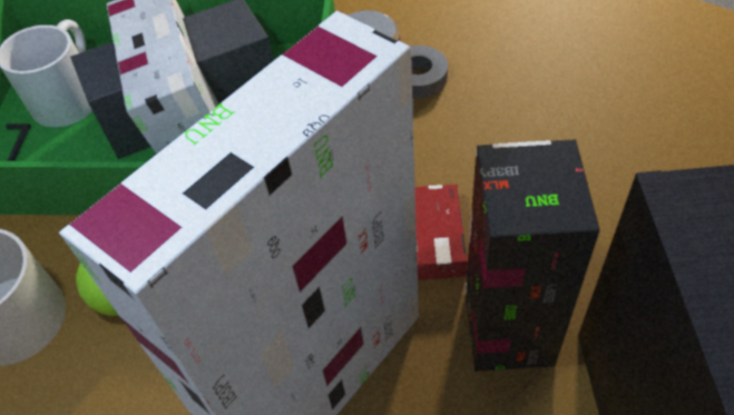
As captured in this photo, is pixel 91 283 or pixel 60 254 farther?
pixel 60 254

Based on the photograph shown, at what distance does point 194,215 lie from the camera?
0.333 m

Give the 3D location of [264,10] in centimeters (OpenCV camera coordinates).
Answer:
(-11.7, -22.5, 83.2)

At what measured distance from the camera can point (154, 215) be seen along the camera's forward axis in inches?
13.17

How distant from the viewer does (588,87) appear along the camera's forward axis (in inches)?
31.40

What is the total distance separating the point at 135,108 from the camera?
2.150ft

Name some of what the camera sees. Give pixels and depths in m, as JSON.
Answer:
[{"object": "hex key", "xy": [20, 138], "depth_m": 0.796}, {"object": "mug", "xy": [52, 82], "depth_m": 0.766}, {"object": "box", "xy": [527, 252], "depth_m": 0.459}]

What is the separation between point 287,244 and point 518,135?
43.4 cm

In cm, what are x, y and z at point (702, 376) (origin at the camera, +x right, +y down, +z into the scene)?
(17.7, 8.9, 37.2)

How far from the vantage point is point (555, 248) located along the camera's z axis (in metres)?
0.457

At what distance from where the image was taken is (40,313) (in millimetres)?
631

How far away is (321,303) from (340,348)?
7.7 centimetres

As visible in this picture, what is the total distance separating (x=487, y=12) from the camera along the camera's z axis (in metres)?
0.886

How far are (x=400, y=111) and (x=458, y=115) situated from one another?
376mm

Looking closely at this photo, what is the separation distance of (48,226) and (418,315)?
38.0 centimetres

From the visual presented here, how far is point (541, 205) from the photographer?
0.455m
